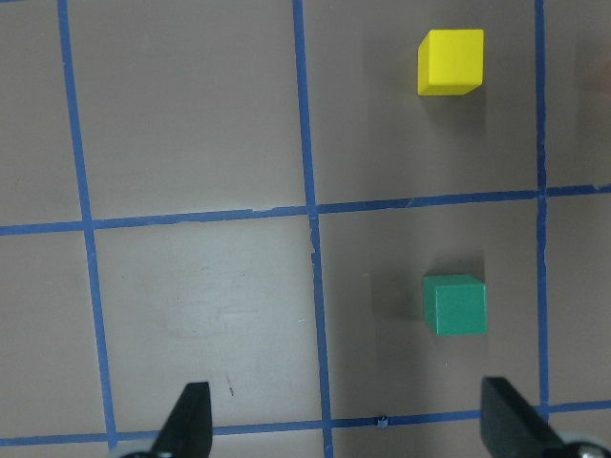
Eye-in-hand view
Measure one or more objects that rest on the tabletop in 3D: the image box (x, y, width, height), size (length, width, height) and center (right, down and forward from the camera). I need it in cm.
1. yellow cube: [417, 30, 67, 65]; [5.4, 5.4, 4.9]; [13.6, -15.7, 42.9] cm
2. green cube: [423, 275, 64, 61]; [5.3, 5.2, 5.2]; [14.7, 7.3, 44.9] cm

